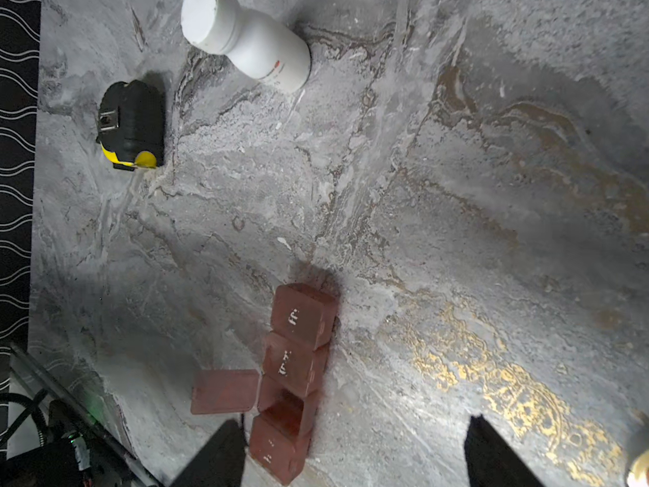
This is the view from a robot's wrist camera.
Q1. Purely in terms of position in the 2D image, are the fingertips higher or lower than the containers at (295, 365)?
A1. lower

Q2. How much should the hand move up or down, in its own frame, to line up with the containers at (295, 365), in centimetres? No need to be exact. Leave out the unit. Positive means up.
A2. -7

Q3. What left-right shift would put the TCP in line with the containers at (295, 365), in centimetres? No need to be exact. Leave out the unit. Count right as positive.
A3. -3

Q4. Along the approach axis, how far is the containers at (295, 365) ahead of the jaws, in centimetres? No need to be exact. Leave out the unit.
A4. 9

